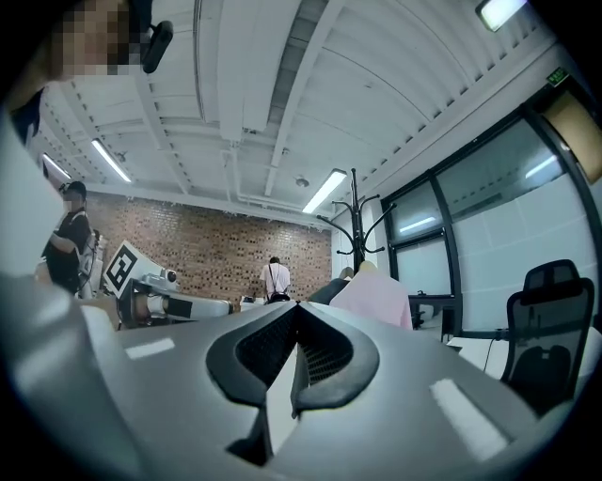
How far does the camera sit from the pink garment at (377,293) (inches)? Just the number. 19.2
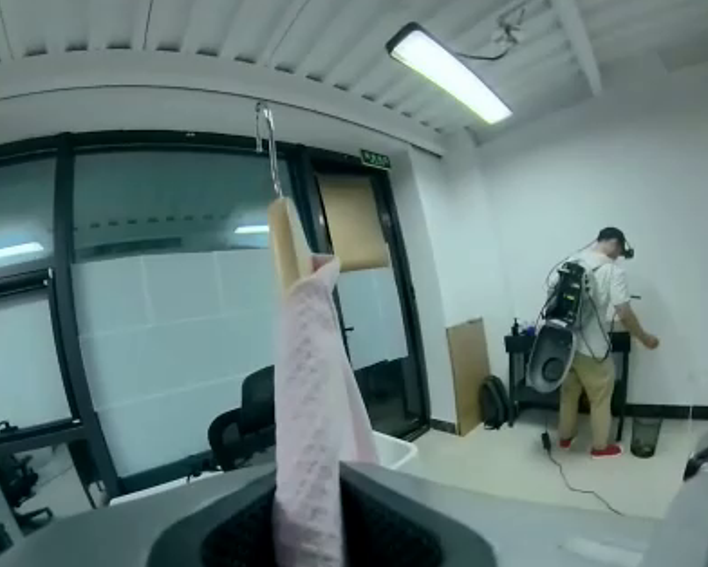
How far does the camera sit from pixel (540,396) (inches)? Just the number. 80.1
